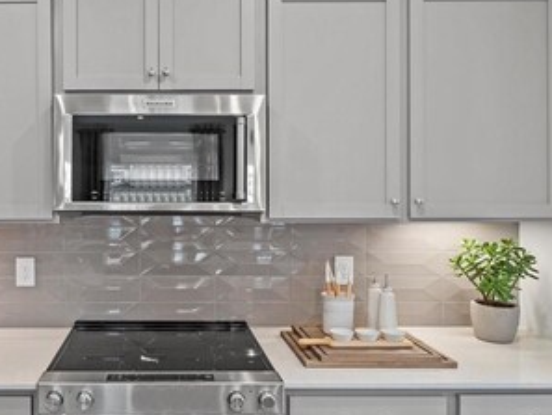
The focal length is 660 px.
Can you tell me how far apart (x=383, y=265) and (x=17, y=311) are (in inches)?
59.9

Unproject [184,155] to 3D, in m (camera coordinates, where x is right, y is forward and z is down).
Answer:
(-0.32, 2.32, -0.18)

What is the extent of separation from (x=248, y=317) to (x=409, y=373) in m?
0.75

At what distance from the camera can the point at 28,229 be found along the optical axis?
2.59 metres

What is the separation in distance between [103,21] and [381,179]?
1146 mm

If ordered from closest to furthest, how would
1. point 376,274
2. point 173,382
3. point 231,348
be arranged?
point 173,382 → point 231,348 → point 376,274

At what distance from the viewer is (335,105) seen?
2.46 metres

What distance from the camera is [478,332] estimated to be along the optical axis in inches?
107

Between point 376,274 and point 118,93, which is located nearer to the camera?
point 118,93

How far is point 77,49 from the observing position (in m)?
2.24

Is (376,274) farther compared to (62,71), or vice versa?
(376,274)

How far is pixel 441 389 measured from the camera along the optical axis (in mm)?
2185

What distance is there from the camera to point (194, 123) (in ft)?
7.62

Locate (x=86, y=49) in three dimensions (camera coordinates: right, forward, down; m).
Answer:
(-0.67, 2.25, -0.56)

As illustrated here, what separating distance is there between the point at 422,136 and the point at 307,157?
1.37 ft

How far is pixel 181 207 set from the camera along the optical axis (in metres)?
2.28

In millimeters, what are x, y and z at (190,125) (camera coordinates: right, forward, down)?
(-304, 2323, -289)

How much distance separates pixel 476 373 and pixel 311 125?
3.19 ft

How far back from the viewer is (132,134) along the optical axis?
2285mm

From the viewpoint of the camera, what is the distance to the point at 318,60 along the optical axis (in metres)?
2.44

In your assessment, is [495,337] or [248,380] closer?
[248,380]

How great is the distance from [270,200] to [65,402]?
0.99 meters

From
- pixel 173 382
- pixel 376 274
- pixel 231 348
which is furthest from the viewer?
pixel 376 274
